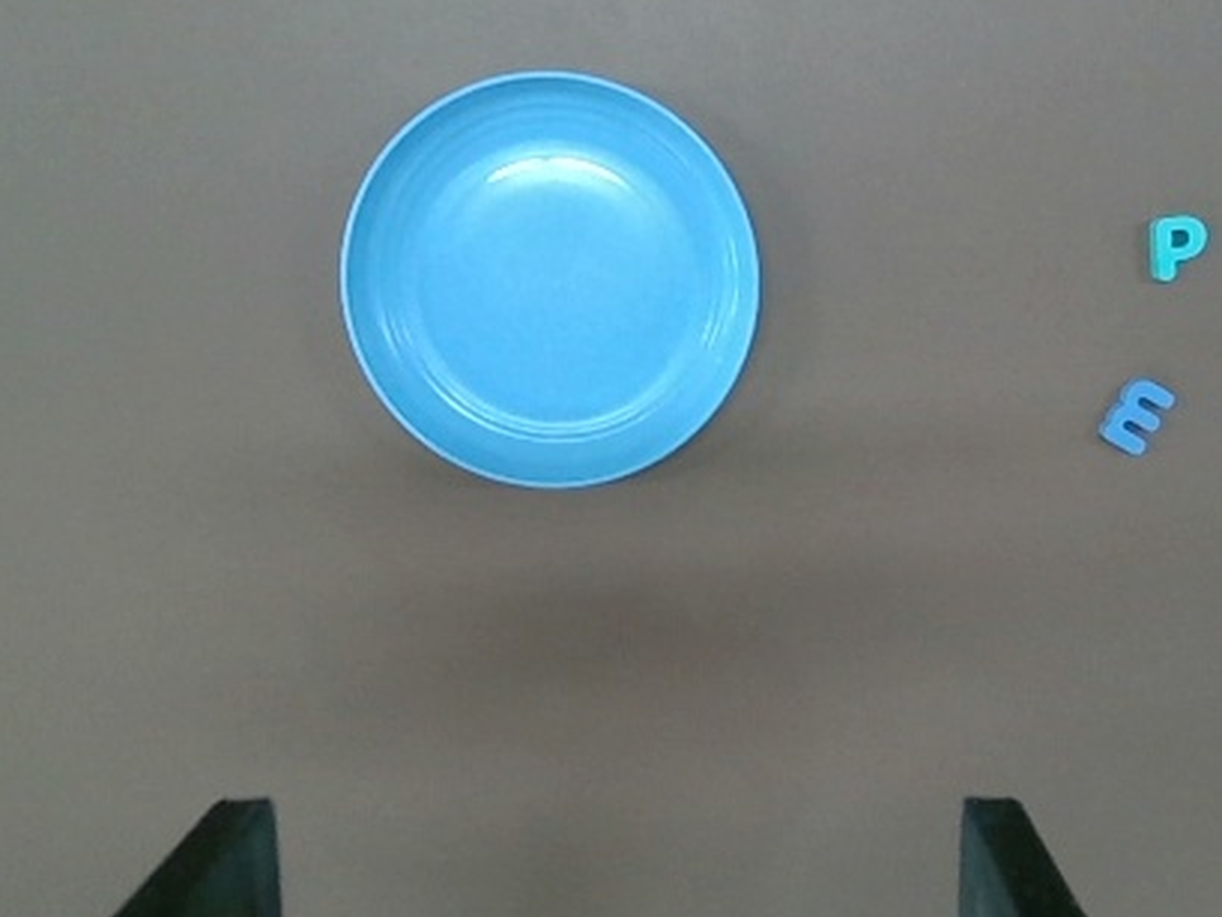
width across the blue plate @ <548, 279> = 19 centimetres
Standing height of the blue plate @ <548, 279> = 2 centimetres
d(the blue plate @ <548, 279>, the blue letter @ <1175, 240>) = 31 centimetres
